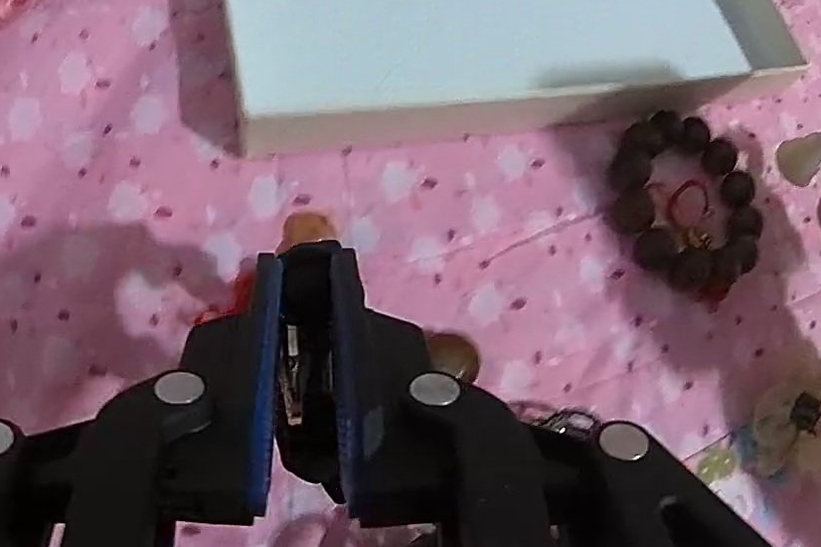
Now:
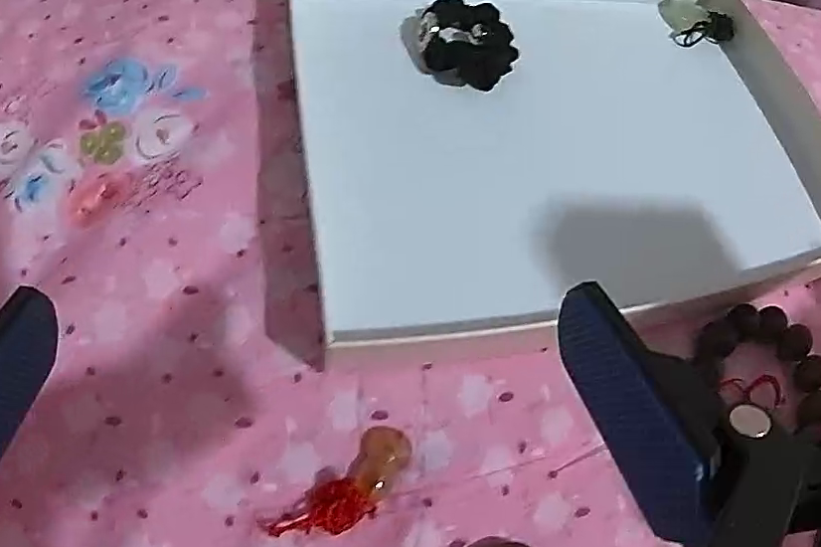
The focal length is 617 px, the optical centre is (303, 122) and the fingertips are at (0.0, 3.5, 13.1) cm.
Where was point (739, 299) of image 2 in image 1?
[661, 105]
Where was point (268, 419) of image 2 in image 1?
[188, 208]
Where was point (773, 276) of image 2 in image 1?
[694, 88]
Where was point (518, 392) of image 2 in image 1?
[442, 179]
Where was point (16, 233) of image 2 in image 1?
out of view
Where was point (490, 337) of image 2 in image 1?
[413, 116]
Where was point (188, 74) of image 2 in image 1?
out of view
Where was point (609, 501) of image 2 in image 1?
[545, 295]
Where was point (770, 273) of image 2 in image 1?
[691, 85]
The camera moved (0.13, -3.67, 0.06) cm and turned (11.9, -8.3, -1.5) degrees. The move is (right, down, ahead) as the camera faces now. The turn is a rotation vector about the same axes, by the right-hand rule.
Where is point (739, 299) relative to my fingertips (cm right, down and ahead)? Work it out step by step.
In image 1: (661, 105)
Lens distortion: too large to triangulate
Depth ≈ 23.6 cm
Right of the camera ≈ 21.3 cm
Down from the camera ≈ 8.7 cm
From the fingertips = (right, down, depth) - fingertips = (21.3, 8.7, 23.6) - (0.0, 3.5, 13.1) = (21.3, 5.2, 10.5) cm
Would closing now pinch that exact spot? no
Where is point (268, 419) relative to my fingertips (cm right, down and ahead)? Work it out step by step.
In image 1: (188, 208)
Lens distortion: too large to triangulate
Depth ≈ 21.6 cm
Right of the camera ≈ -1.3 cm
Down from the camera ≈ 11.3 cm
From the fingertips = (right, down, depth) - fingertips = (-1.3, 11.3, 21.6) - (0.0, 3.5, 13.1) = (-1.3, 7.8, 8.5) cm
Would closing now pinch that exact spot? no
